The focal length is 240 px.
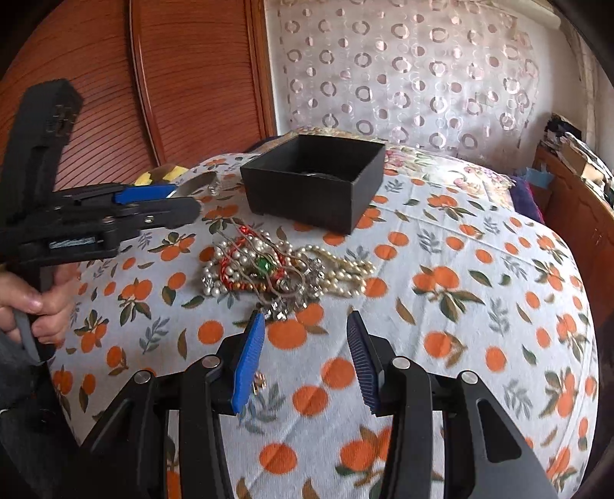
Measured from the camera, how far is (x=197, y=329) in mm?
162

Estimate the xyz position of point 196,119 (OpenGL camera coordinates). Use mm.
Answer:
(-482, 617, -831)

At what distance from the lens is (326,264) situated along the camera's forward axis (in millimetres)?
200

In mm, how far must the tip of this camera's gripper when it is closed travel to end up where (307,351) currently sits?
29

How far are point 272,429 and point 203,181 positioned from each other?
0.189 meters

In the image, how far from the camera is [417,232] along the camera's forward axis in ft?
0.723

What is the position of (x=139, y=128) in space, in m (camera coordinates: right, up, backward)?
(-0.633, 0.499, -0.632)

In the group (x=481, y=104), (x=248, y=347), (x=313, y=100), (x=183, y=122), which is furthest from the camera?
(x=313, y=100)

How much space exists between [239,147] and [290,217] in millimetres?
1115

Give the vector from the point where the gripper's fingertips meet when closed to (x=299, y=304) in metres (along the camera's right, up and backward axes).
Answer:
(-0.005, 0.004, -0.040)

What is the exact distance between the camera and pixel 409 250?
0.204 m

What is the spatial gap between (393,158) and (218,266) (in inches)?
43.26

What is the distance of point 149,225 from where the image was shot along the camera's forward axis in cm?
11.9

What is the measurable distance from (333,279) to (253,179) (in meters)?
0.135

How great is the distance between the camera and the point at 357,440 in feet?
0.333

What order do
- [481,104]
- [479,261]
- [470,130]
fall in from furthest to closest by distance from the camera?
[470,130]
[481,104]
[479,261]

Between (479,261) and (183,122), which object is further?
(183,122)

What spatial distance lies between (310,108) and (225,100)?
1.240 m

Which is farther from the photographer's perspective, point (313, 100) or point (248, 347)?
point (313, 100)

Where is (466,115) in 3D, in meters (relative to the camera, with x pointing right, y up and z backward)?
(1.289, 1.154, -1.310)

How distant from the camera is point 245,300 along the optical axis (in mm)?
180

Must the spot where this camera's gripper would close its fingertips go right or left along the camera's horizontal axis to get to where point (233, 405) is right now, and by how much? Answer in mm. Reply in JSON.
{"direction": "left", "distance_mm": 24}

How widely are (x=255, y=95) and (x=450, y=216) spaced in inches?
51.60

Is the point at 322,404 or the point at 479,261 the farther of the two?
the point at 479,261

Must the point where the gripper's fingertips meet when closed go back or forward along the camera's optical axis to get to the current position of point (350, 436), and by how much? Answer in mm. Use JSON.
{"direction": "back", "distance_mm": 25}

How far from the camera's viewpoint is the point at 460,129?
141.6 centimetres

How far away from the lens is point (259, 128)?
123.8 centimetres
